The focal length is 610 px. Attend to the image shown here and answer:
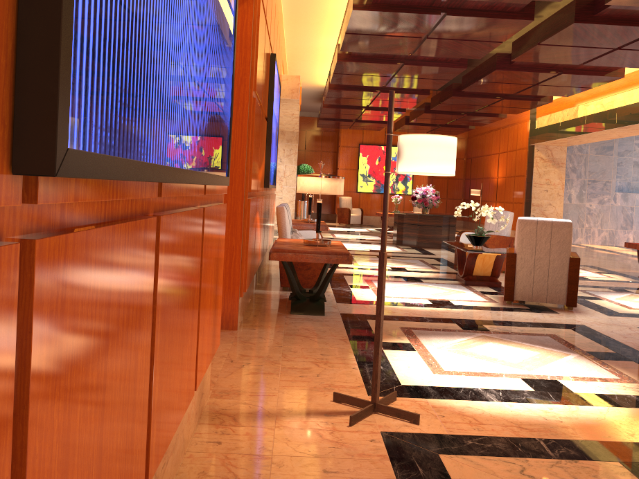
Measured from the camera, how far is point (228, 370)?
3800 millimetres

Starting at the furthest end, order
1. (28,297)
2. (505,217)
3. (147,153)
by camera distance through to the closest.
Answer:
(505,217) → (147,153) → (28,297)

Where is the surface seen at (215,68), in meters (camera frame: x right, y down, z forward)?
(-0.37, -0.61, 2.16)

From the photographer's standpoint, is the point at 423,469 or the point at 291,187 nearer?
the point at 423,469

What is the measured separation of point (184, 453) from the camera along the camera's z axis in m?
2.62

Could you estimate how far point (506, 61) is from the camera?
10089mm

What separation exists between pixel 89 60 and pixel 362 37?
26.0 ft

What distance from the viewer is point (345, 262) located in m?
5.34

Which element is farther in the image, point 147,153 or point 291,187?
point 291,187

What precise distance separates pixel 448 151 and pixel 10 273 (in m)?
2.50

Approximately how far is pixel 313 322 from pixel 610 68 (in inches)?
297

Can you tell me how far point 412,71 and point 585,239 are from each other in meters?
9.69

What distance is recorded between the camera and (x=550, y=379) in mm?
4003

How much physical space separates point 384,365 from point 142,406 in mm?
2704

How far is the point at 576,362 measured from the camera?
447 centimetres

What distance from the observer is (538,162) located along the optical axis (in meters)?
17.2

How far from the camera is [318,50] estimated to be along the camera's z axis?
519 inches

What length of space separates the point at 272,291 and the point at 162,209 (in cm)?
500

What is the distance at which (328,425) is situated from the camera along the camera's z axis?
3018mm

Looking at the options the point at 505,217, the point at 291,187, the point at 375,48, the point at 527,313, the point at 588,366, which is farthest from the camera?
the point at 291,187

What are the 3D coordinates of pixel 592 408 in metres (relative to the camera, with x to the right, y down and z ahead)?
(1.52, 0.94, 3.50)

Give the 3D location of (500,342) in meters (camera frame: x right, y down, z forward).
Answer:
(1.43, 0.82, 4.93)

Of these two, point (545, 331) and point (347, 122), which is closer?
point (545, 331)
